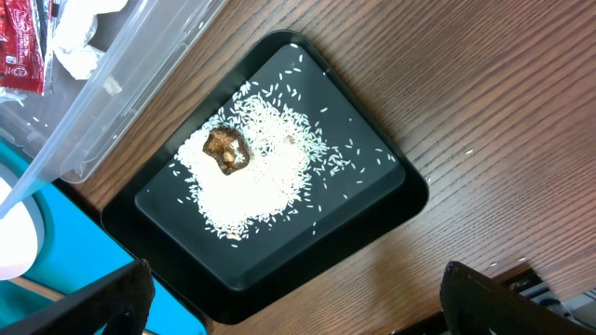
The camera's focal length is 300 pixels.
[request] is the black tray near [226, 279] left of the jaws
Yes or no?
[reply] Yes.
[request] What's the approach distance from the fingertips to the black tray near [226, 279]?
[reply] 199 mm.
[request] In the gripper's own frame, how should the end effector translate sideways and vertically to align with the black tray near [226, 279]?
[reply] 83 mm left, 201 mm down.
